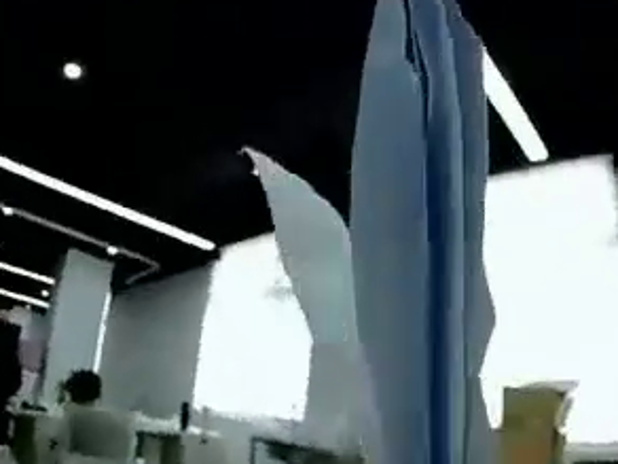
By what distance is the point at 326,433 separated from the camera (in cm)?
308.4

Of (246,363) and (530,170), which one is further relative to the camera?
(246,363)

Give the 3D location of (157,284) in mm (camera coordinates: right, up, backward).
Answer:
(-2204, -671, -6164)

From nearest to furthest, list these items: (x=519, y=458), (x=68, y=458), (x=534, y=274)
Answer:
(x=519, y=458), (x=68, y=458), (x=534, y=274)

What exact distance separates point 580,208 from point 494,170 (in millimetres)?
749

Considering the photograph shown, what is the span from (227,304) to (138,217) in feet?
4.38

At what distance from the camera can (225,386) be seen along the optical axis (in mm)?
4200

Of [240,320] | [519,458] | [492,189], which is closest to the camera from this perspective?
[519,458]

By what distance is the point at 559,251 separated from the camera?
242.3 centimetres

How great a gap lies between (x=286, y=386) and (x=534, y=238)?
2.31 metres

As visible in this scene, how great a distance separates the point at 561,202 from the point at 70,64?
10.301ft

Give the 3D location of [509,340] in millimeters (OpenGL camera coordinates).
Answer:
(1203, -641, -2449)

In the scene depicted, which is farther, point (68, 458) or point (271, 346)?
point (271, 346)

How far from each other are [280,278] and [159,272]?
2.79 meters

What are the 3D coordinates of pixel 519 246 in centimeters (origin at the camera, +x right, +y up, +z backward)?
(133.9, -6.9, -264.0)

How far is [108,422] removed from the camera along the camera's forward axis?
7.145ft

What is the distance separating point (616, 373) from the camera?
6.219ft

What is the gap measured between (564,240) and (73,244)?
18.643ft

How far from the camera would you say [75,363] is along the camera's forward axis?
503.4 cm

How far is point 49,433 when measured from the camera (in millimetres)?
2222

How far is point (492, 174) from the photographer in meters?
3.02

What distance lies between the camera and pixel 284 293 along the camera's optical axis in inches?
161.00
